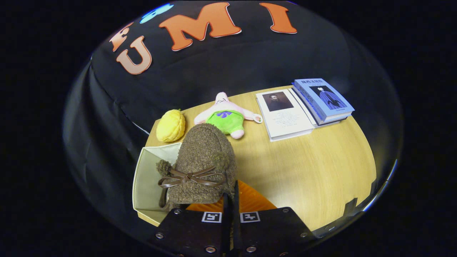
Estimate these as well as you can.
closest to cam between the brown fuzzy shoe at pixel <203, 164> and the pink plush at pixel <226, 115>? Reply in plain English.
That would be the brown fuzzy shoe.
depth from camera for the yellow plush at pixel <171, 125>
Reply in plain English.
Maybe 0.467 m.
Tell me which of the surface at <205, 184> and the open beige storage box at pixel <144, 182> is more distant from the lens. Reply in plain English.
The open beige storage box at pixel <144, 182>.
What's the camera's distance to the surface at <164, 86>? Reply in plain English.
About 0.616 m.
